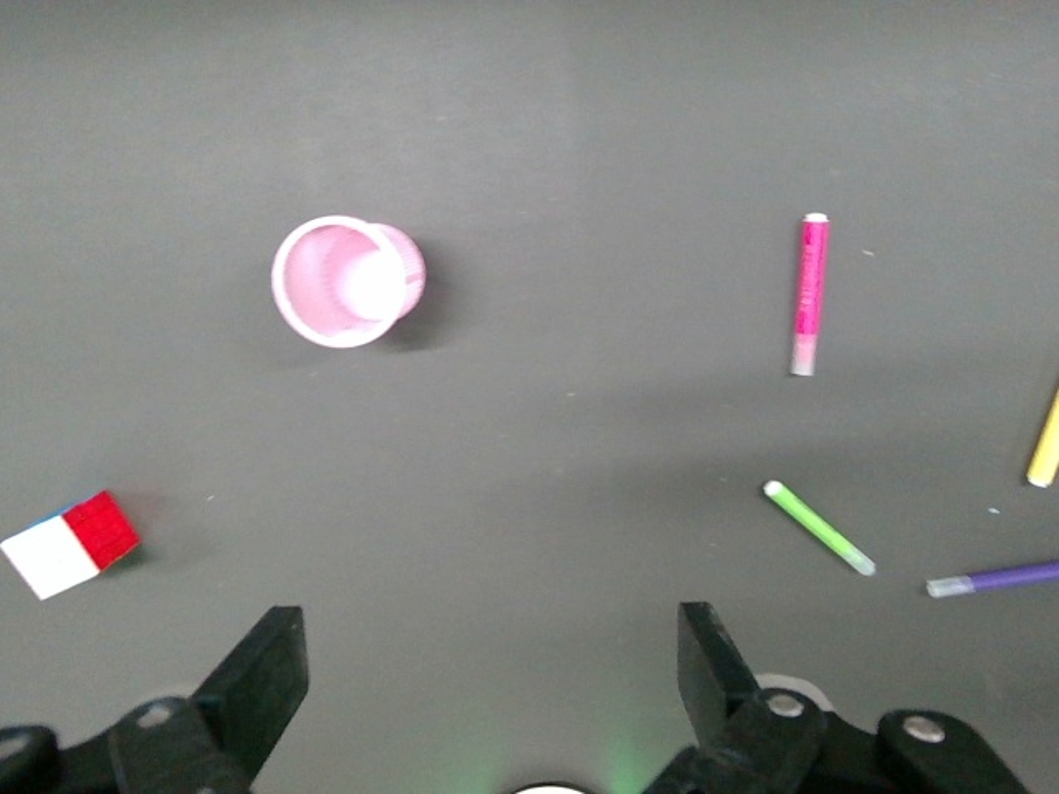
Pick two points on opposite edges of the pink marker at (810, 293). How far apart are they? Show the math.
Real size ≈ 13.4 cm
Endpoints: (803, 375), (817, 213)
Size in the image = sqrt((817 - 803)^2 + (375 - 213)^2) = 163 px
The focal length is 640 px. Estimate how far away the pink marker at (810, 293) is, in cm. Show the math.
Depth = focal length * real size / size in the image = 640 * 13.4 / 163 = 52.6 cm
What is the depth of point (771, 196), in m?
0.521
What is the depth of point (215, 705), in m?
0.114
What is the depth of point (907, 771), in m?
0.089
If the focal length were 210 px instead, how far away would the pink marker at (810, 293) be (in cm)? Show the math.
Depth = focal length * real size / size in the image = 210 * 13.4 / 163 = 17.3 cm
